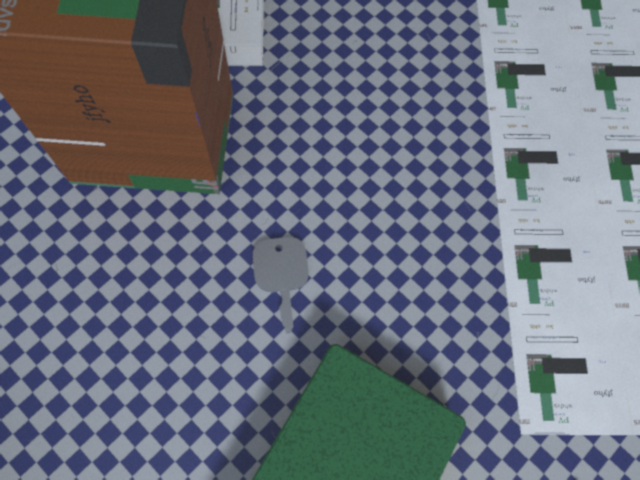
* **farthest of the key at pixel (281, 271) and the surface at (434, 416):** The key at pixel (281, 271)
* **range the key at pixel (281, 271) to the surface at (98, 45):** 144 mm
* **the surface at (529, 136)/the surface at (170, 377) farther from lens:** The surface at (529, 136)
* **distance from camera to the surface at (98, 45):** 235 mm
* **the surface at (37, 324) camera range:** 324 mm
* **more distant of the surface at (203, 23) / the surface at (570, 384):** The surface at (570, 384)
* **line length the surface at (570, 384) to the surface at (37, 324):** 265 mm
